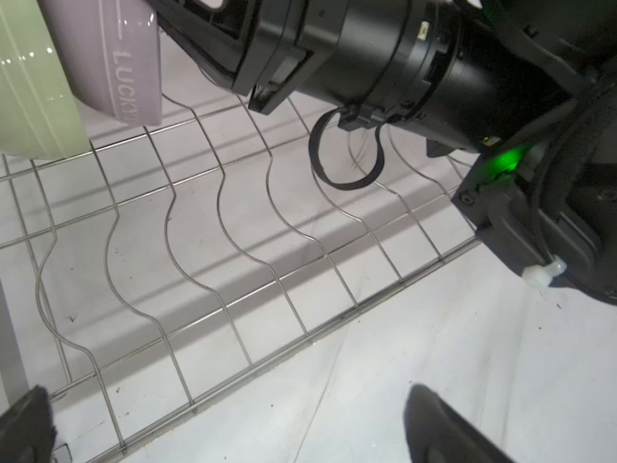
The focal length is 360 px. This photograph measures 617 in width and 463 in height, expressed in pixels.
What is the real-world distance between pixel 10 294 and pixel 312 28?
235 millimetres

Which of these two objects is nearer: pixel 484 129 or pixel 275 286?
pixel 484 129

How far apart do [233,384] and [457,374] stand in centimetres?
16.7

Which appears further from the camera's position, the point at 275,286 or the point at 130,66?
the point at 275,286

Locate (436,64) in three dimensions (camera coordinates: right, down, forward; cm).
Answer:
(5.4, -6.9, 16.9)

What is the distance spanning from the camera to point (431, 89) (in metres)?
0.173

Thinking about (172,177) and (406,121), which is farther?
(172,177)

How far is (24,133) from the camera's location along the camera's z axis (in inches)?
6.02

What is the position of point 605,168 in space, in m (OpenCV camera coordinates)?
(0.112, -0.024, 0.167)

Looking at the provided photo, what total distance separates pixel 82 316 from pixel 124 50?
16.0 centimetres

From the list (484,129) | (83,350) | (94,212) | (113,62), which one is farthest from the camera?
(94,212)

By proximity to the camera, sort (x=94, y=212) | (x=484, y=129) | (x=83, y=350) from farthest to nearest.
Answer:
(x=94, y=212), (x=83, y=350), (x=484, y=129)

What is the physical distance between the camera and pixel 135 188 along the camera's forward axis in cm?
25.4

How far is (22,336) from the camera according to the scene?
0.199 metres

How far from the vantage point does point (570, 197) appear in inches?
6.74

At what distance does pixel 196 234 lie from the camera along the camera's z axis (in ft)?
0.858

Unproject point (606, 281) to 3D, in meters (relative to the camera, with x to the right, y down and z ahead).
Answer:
(0.121, 0.018, 0.184)

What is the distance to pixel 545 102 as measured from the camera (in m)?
0.183

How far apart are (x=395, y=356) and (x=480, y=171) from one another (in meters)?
0.152

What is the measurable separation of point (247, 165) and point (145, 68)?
0.137 meters

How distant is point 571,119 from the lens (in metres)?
0.160

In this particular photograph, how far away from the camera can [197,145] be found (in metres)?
0.284

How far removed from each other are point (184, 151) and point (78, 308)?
13.5 centimetres
